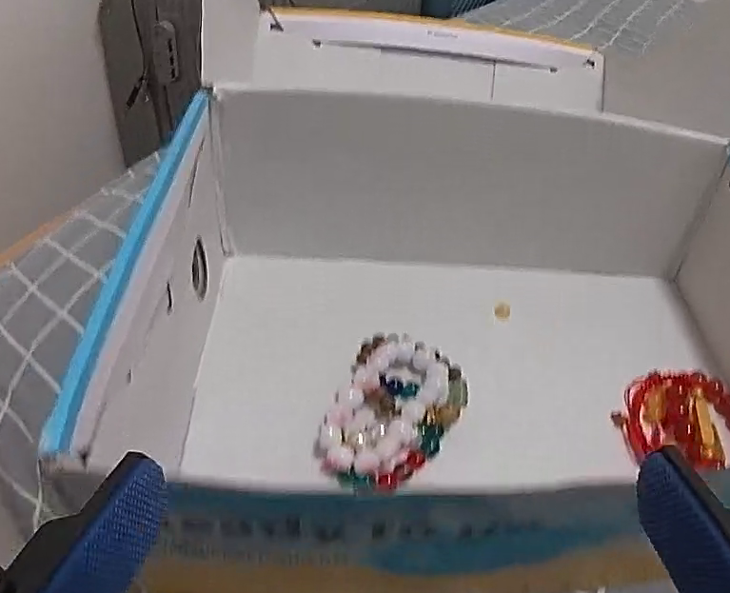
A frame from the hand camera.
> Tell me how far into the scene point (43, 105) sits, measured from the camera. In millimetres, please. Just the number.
702
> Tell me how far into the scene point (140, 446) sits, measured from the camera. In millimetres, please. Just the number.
212
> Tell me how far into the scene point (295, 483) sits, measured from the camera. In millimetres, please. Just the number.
267
